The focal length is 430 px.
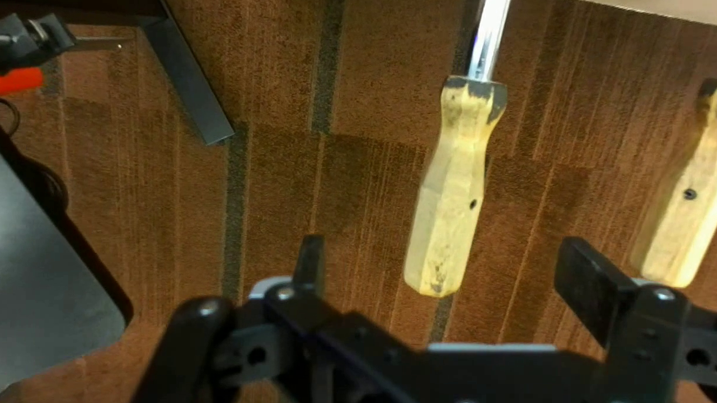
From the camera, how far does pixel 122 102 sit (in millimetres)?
970

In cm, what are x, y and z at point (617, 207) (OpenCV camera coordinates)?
(64.6, 1.6, 107.7)

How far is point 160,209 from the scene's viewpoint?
3.485ft

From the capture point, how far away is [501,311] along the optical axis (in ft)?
3.83

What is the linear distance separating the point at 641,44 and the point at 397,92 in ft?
1.77

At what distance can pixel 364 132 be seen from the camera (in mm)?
1007

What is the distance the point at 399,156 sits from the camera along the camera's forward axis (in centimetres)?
103.0

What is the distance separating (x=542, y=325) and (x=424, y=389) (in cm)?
126.1

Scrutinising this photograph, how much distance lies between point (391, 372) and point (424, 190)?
0.514ft

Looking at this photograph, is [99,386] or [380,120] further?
[99,386]

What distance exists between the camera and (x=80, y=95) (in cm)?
95.9

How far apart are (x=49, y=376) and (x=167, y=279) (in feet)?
1.64

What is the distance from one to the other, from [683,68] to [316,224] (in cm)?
91.7

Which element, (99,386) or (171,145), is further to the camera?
(99,386)

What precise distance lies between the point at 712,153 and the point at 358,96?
791 mm

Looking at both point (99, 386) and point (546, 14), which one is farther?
point (99, 386)

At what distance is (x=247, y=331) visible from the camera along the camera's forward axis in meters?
0.11

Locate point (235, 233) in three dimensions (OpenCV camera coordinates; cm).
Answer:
(-31.2, 8.0, 109.1)

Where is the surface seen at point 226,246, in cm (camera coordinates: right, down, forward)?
(-33.9, 11.4, 110.4)

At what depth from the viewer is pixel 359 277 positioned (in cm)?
114.4

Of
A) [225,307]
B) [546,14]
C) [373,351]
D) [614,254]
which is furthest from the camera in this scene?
[614,254]

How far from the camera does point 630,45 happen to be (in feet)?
3.10

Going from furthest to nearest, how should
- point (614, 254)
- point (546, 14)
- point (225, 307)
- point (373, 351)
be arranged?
point (614, 254) → point (546, 14) → point (225, 307) → point (373, 351)
